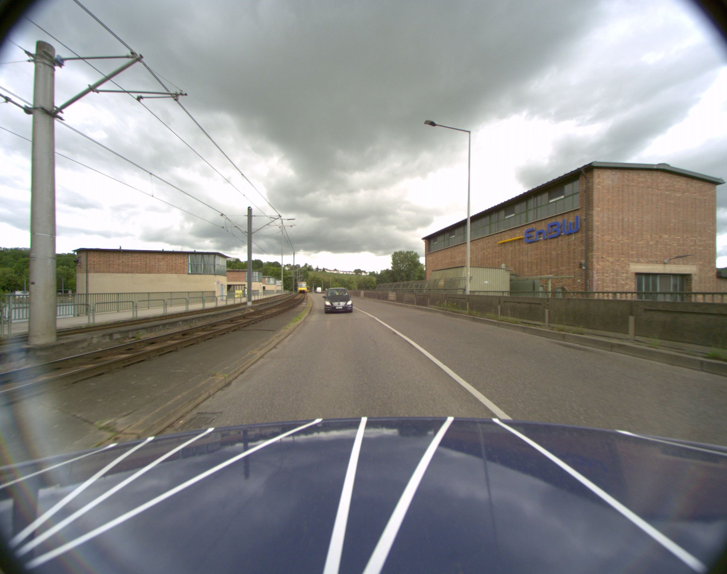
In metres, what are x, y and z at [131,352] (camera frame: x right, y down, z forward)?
(-5.80, 1.55, 6.35)

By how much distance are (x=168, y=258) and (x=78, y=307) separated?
19870 mm

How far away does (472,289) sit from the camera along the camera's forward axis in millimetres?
17429

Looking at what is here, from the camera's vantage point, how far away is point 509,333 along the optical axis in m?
8.46

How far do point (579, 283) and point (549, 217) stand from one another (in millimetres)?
5354

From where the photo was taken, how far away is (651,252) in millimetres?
16401

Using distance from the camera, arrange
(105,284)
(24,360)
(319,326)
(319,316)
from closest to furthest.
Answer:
1. (24,360)
2. (319,326)
3. (319,316)
4. (105,284)

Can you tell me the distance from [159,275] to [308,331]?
2628 cm

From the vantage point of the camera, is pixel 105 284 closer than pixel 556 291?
No

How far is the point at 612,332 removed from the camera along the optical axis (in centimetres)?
586

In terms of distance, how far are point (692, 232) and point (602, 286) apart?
28.5 feet

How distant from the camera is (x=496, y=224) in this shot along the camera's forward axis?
23.6m

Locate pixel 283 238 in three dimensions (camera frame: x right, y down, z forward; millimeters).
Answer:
(-10075, -6414, 31711)

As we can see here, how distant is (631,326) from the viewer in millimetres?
5480

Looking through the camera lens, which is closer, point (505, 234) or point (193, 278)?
point (505, 234)

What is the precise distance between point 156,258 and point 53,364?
88.7 feet

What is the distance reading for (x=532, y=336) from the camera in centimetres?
749

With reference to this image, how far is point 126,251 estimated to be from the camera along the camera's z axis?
26.3 meters

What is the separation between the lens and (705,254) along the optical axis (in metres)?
17.5

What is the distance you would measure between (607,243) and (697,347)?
1477 cm

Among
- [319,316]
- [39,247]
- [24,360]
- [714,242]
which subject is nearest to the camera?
[24,360]

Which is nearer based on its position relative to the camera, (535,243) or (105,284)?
(535,243)

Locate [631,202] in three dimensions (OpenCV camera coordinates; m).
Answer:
(16.68, -5.48, 15.99)
